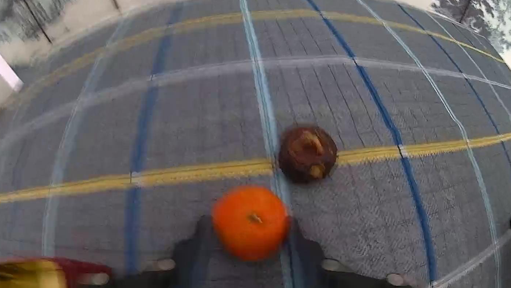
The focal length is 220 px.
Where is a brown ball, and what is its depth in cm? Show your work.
Position in the image: (307, 156)
Edge pixels: (278, 154), (336, 154)
Span in pixels = 336 - 278 = 58 px
Physical span ≈ 3.6 cm
Distance from the camera = focal length * physical span / span in pixels = 220 * 3.6 / 58 = 13.7 cm
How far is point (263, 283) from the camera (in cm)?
11.7
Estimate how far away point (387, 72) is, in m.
0.187
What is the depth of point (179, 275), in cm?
7.5
